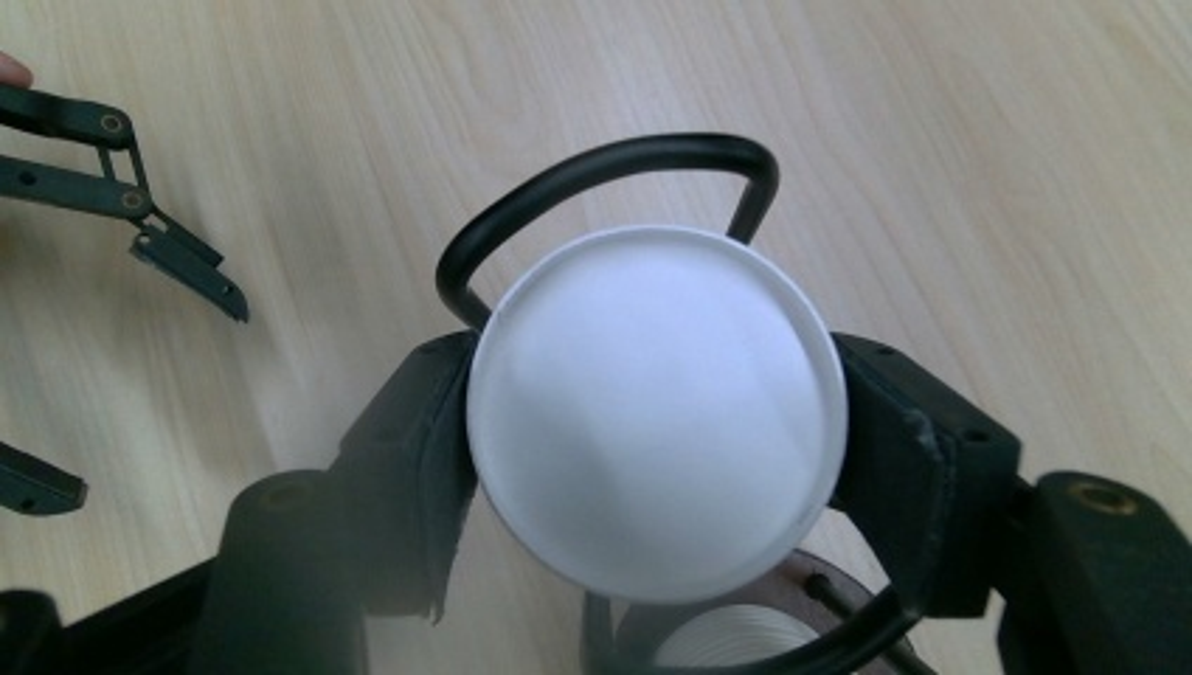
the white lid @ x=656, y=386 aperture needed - 50 millimeters.
